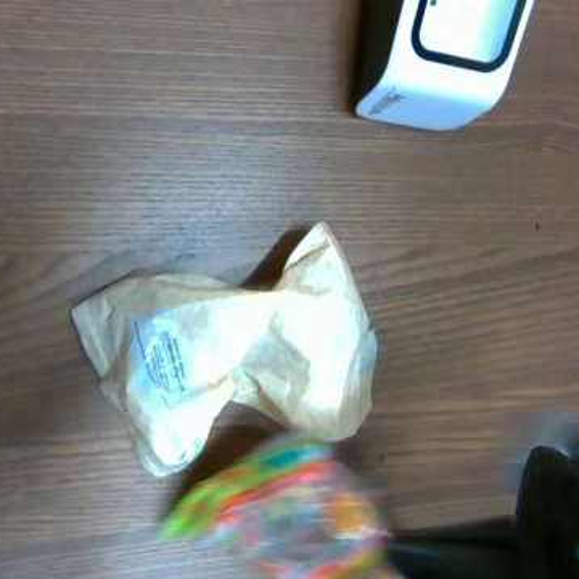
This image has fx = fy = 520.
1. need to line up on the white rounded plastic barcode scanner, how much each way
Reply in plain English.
5 inches to the right and 3 inches up to line up with the white rounded plastic barcode scanner.
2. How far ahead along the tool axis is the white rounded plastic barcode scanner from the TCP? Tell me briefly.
About 12 inches along the axis.
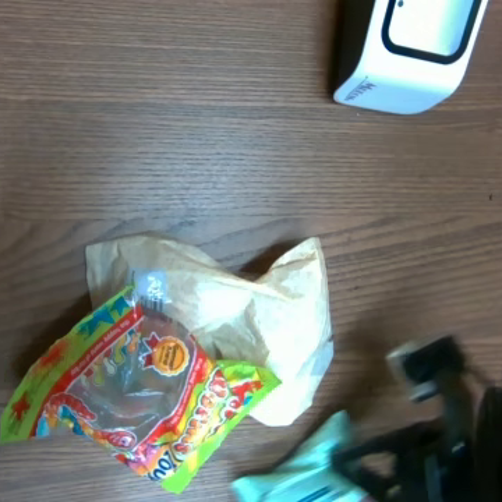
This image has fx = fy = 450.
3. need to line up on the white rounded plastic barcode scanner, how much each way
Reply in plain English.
5 inches to the right and 3 inches up to line up with the white rounded plastic barcode scanner.
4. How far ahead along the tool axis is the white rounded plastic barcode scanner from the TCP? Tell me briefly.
About 12 inches along the axis.
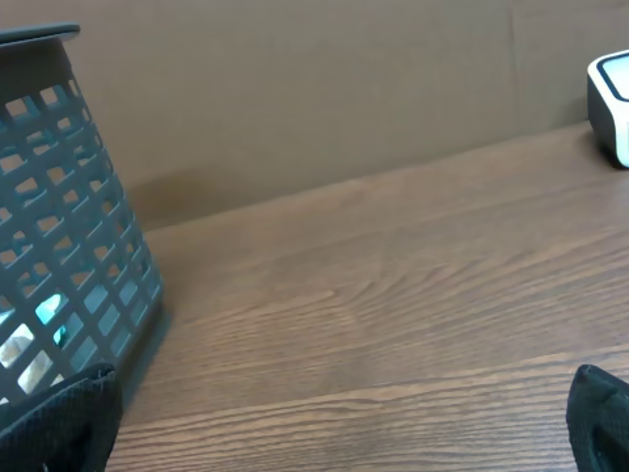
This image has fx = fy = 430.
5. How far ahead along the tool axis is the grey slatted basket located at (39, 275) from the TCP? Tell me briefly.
About 7 inches along the axis.
